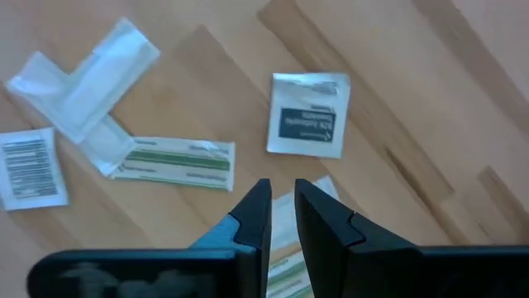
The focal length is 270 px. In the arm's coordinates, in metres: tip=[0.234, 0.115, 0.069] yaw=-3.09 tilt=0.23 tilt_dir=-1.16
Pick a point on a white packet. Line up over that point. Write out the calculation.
White packet: pixel (309, 94)
Spot straight below the gripper: (287, 157)
Offset right in the image ≈ 0.013 m
Offset up in the image ≈ 0.043 m
Image right, in the arm's axes = (cos(yaw), sin(yaw)) = (cos(-3.09), sin(-3.09)) = (-0.999, -0.052)
Image up, in the arm's axes = (-sin(yaw), cos(yaw)) = (0.052, -0.999)
Move = offset right * image right + offset up * image up = 0.013 * (-0.999, -0.052) + 0.043 * (0.052, -0.999) = (-0.011, -0.044) m
New position = tip + move = (0.234, 0.115) + (-0.011, -0.044) = (0.223, 0.071) m
Length of the move = sqrt((-0.011)^2 + (-0.044)^2) = 0.045 m
Lined up to begin with (within 0.02 m)? 0.045 >= 0.02, so no
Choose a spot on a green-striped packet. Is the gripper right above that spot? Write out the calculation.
Green-striped packet: pixel (193, 162)
Spot straight below the gripper: (287, 157)
Offset right in the image ≈ -0.066 m
Offset up in the image ≈ -0.005 m
Image right, in the arm's axes = (cos(yaw), sin(yaw)) = (cos(-3.09), sin(-3.09)) = (-0.999, -0.052)
Image up, in the arm's axes = (-sin(yaw), cos(yaw)) = (0.052, -0.999)
Move = offset right * image right + offset up * image up = -0.066 * (-0.999, -0.052) + (-0.005) * (0.052, -0.999) = (0.066, 0.008) m
New position = tip + move = (0.234, 0.115) + (0.066, 0.008) = (0.300, 0.123) m
Length of the move = sqrt(0.066^2 + 0.008^2) = 0.066 m
Lined up (within 0.02 m)? 0.066 >= 0.02, so no
